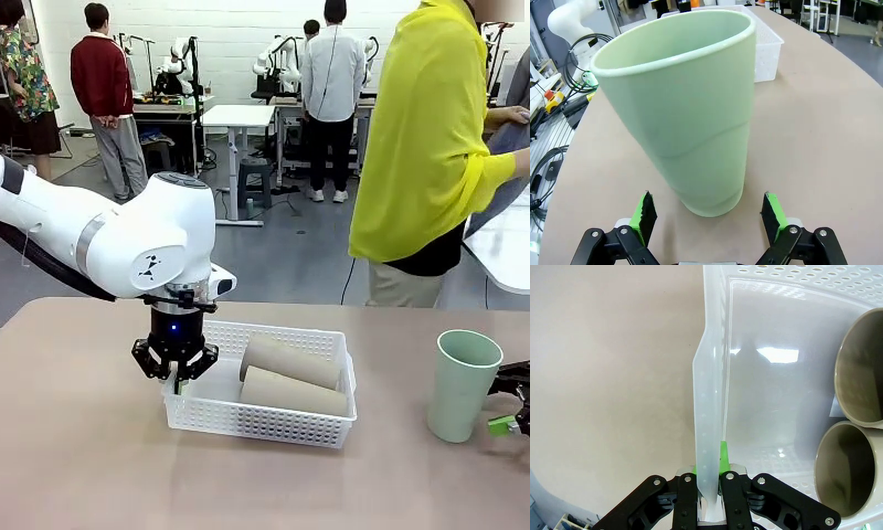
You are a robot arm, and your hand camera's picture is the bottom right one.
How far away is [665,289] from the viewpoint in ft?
0.51

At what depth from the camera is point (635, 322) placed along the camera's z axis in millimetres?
170

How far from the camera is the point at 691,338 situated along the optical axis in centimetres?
17.0

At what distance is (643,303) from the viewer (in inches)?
6.38

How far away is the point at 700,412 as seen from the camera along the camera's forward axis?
0.09 meters

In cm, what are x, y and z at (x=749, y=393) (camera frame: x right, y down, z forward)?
(3.9, -0.6, 18.0)

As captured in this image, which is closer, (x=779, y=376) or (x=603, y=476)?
(x=779, y=376)

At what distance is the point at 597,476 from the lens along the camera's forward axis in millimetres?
261

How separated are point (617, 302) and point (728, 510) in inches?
7.54

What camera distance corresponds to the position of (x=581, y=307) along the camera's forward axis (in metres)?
0.17

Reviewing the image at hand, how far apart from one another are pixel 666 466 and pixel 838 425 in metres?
0.20

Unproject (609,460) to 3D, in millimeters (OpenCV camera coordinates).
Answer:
(-131, 82, 241)

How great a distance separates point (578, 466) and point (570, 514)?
23.6 centimetres

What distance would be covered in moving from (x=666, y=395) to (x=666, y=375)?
0.02 metres

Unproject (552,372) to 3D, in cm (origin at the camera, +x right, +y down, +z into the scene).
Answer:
(-20.0, -3.6, 20.3)

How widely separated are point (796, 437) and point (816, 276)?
15.5 cm

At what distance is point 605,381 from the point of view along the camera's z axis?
7.74 inches

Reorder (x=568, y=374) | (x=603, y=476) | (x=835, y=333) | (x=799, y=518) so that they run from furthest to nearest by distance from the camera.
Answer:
1. (x=603, y=476)
2. (x=568, y=374)
3. (x=835, y=333)
4. (x=799, y=518)

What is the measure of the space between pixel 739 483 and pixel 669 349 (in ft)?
0.43

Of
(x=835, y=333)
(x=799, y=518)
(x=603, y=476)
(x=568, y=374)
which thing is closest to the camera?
(x=799, y=518)

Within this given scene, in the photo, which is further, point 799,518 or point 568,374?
point 568,374

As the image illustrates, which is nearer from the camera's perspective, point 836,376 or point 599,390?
point 836,376

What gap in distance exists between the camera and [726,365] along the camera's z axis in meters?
0.17
